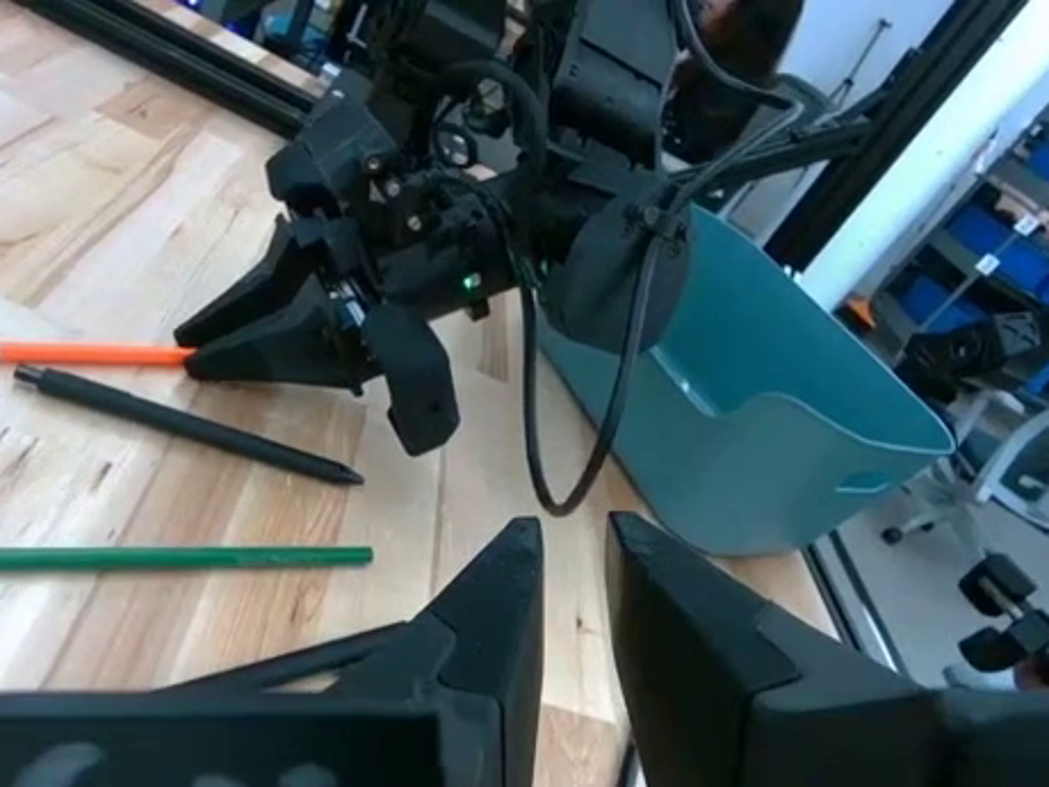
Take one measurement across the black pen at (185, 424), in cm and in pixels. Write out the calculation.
Real size ≈ 14.7 cm
Edge pixels: (14, 370), (362, 480)
Size in the image = √((362 − 14)² + (480 − 370)²) = 365 px
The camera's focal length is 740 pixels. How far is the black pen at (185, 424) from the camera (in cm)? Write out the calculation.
Distance from the camera = focal length × real size ÷ size in the image = 740 × 14.7 ÷ 365 = 29.8 cm
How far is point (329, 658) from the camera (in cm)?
26.4
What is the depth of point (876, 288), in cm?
503.1
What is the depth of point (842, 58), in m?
3.956
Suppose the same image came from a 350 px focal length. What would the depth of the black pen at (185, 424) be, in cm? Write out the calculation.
Distance from the camera = focal length × real size ÷ size in the image = 350 × 14.7 ÷ 365 = 14.1 cm
